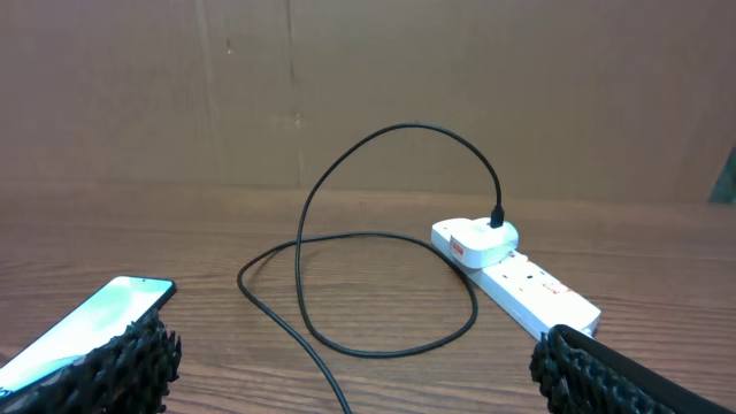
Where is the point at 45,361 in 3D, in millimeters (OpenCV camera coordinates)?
(-263, 129, 304)

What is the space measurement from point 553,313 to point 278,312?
0.25m

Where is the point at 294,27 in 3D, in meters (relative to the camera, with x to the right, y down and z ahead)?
(-0.101, -0.258, 0.538)

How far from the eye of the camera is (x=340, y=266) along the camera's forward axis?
0.43 m

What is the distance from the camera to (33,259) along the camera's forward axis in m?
0.46

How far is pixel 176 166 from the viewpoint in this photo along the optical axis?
0.65 m

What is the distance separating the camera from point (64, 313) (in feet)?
1.21

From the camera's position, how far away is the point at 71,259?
454 mm

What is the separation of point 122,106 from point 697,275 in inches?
32.89

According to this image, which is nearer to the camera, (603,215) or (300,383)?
(300,383)

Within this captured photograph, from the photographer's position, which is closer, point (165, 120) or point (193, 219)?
point (193, 219)

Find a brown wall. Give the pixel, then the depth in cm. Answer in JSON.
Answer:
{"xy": [344, 69], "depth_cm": 55.6}

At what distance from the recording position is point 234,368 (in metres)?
0.31

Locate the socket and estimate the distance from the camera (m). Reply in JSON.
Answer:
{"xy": [523, 282], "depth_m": 0.363}

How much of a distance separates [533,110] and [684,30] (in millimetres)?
204

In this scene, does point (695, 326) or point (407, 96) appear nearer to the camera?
point (695, 326)

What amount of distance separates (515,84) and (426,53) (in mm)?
138

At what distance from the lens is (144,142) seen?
0.64m

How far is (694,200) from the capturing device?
0.58 metres
